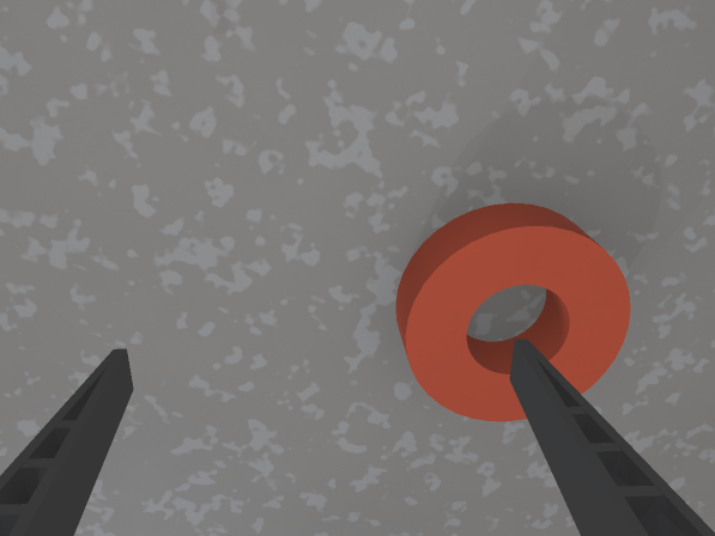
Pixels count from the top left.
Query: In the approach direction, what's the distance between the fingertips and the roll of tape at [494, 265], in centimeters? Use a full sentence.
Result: The approach depth from the fingertips to the roll of tape at [494, 265] is about 3.1 cm.
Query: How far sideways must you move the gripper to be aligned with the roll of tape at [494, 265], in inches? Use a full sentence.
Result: The side-to-side move that centers the gripper on the roll of tape at [494, 265] is 2.0 in right.
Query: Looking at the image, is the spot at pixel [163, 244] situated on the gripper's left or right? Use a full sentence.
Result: To grasp the spot at pixel [163, 244], the jaws have to slide left.
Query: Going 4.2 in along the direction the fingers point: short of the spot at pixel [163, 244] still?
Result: no
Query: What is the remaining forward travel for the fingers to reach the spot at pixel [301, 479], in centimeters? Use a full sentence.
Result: The along-axis distance from the fingertips to the spot at pixel [301, 479] works out to 4.9 cm.
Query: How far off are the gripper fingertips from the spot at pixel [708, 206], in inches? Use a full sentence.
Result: The gap from the gripper tips to the spot at pixel [708, 206] is around 5.4 in.
